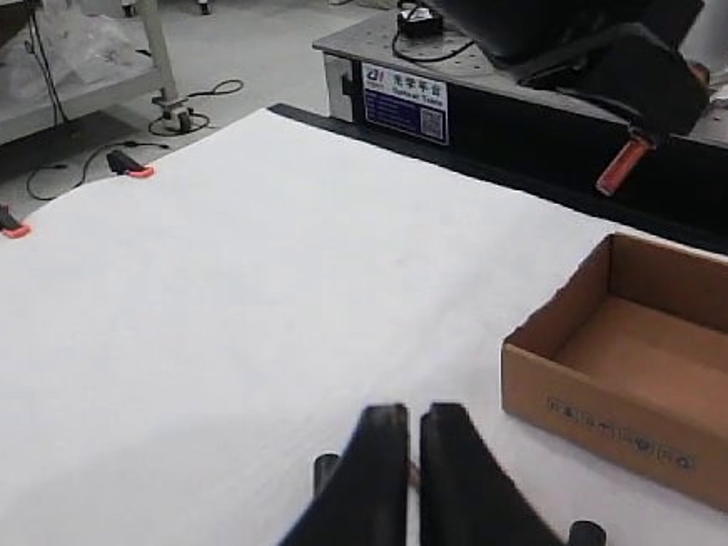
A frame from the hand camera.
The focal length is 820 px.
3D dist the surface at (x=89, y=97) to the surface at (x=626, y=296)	252 cm
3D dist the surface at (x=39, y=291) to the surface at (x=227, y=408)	23 cm
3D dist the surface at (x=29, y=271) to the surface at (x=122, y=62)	234 cm
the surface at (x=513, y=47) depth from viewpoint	36 cm
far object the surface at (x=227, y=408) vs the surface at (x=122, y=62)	The surface at (x=122, y=62)
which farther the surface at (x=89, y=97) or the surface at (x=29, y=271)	The surface at (x=89, y=97)
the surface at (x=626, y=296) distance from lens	57 cm
